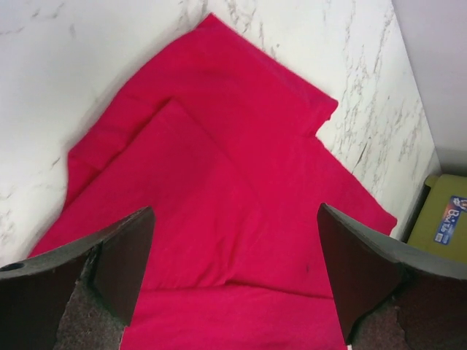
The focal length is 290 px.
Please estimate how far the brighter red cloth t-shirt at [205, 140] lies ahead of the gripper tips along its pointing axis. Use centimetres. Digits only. 12.2
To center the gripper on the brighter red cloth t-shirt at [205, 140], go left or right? left
